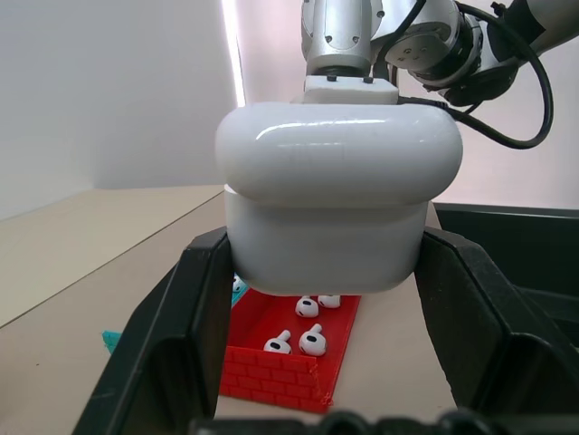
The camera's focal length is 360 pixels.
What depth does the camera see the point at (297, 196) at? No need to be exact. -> Approximately 3 in.
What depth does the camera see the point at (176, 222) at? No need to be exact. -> Approximately 21 in.
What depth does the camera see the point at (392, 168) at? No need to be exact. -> Approximately 3 in.
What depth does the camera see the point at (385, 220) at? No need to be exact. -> Approximately 3 in.
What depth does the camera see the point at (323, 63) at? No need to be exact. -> Approximately 9 in.
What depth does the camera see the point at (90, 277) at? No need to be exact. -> Approximately 15 in.
